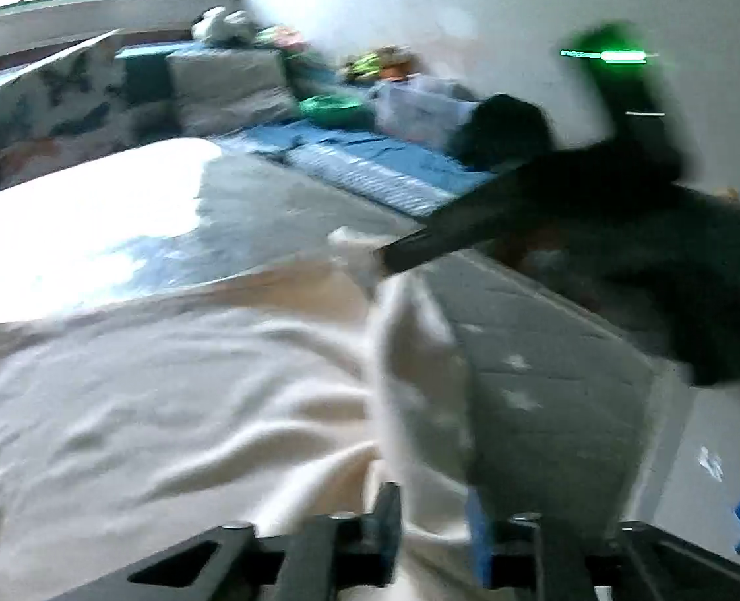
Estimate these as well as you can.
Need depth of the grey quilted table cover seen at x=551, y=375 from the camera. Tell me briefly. 0.327 metres from the camera.
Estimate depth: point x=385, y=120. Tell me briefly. I'd estimate 2.104 metres.
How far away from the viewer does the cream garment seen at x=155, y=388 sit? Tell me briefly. Close to 0.257 metres.
